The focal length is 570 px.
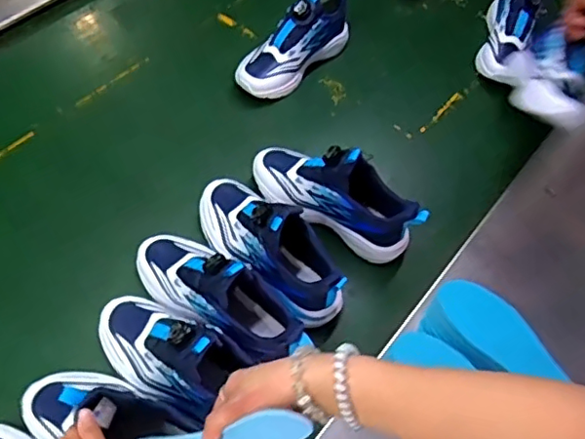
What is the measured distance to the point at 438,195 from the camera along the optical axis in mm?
898

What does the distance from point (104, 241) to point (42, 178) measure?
13.7 centimetres

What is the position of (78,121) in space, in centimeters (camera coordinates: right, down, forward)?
(-33.2, -15.2, 88.8)

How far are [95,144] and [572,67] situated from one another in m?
0.701

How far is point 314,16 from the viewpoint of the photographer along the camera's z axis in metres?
0.888

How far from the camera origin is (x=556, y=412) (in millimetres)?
367

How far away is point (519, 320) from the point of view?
0.698 metres

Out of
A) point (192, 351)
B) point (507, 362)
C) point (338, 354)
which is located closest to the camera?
point (338, 354)

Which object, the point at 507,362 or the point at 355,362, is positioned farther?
the point at 507,362

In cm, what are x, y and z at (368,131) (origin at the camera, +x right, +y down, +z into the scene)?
(12.2, -14.2, 92.3)

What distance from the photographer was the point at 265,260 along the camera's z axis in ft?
2.296

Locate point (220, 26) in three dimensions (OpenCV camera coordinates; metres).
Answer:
(-0.126, -0.338, 1.007)

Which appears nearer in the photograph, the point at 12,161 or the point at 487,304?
the point at 487,304

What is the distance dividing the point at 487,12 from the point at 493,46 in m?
0.129

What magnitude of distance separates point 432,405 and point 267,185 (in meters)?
0.467

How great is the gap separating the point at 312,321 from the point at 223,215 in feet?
0.595

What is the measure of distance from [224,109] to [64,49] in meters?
0.278

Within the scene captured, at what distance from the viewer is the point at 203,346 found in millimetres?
573

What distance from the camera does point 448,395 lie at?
404 millimetres

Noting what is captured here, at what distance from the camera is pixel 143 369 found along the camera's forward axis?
654 millimetres

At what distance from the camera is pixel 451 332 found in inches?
26.95

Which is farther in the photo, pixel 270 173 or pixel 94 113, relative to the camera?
pixel 94 113

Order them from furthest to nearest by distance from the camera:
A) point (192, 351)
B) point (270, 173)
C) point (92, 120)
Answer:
point (92, 120), point (270, 173), point (192, 351)
